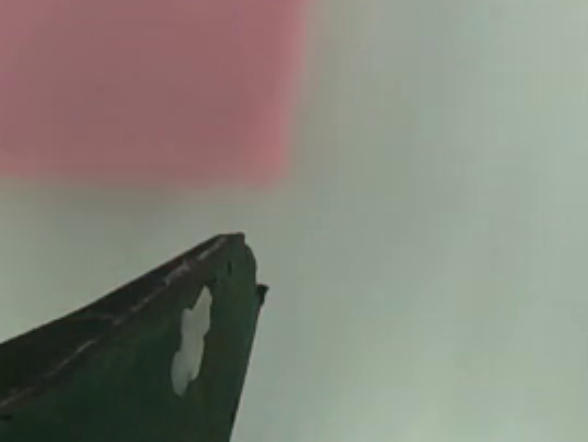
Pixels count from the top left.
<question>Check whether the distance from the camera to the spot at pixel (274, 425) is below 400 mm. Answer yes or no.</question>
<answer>yes</answer>
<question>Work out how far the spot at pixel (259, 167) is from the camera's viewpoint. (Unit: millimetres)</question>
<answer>It's roughly 314 mm from the lens.</answer>
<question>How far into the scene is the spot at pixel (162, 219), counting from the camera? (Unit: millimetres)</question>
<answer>The camera is 309 mm from the spot at pixel (162, 219).</answer>
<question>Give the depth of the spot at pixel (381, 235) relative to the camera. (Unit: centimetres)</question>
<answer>The depth is 32 cm.</answer>
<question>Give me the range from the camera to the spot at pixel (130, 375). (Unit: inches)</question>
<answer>It's about 4 in away.</answer>
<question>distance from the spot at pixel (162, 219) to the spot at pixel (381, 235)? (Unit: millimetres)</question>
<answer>Looks like 68 mm.</answer>
